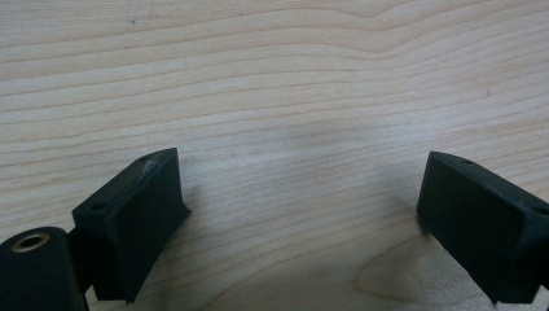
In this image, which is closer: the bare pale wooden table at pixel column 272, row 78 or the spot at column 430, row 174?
The spot at column 430, row 174
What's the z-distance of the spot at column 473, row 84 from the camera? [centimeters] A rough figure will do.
Around 13 centimeters
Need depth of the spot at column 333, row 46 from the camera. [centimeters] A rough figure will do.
Around 14 centimeters
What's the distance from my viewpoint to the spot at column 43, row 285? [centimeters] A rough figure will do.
Around 5 centimeters
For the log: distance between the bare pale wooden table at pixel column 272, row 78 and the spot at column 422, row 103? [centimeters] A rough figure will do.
Around 7 centimeters
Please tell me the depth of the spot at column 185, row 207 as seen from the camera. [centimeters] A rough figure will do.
Around 10 centimeters
